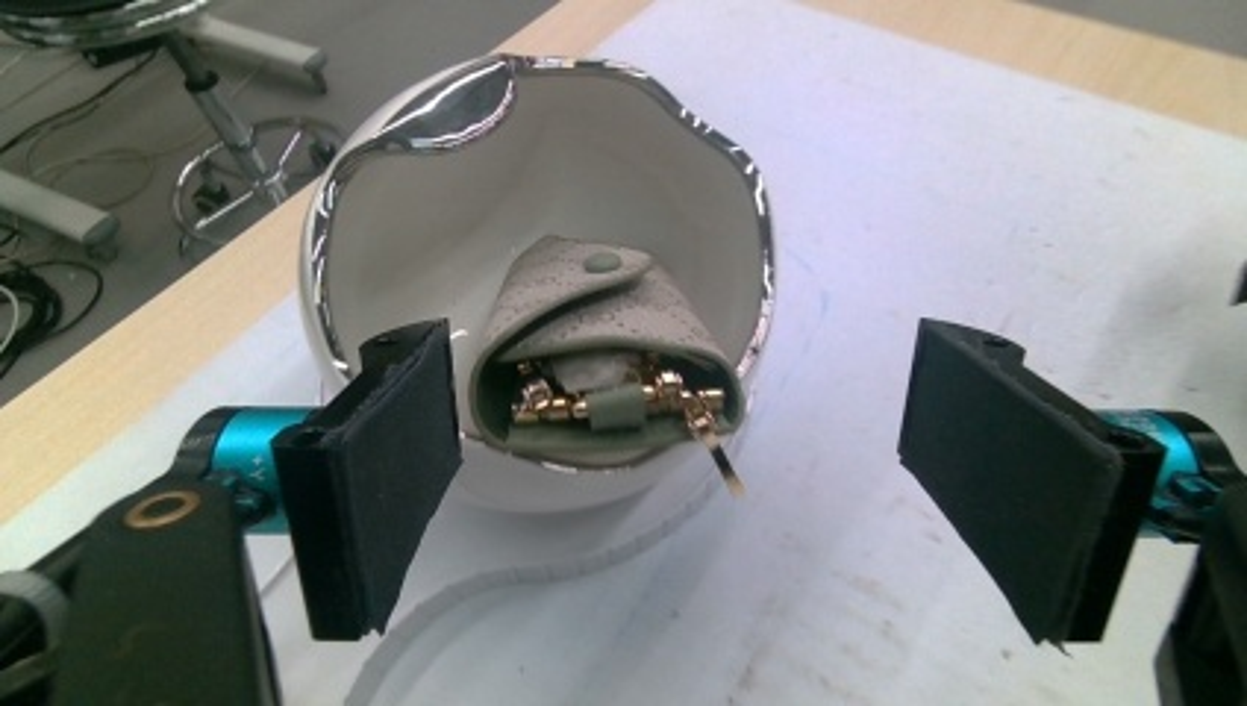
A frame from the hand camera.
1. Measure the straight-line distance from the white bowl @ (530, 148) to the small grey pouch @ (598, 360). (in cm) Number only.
10
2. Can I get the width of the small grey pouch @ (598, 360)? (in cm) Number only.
6
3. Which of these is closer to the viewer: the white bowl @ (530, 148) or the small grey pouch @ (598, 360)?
small grey pouch
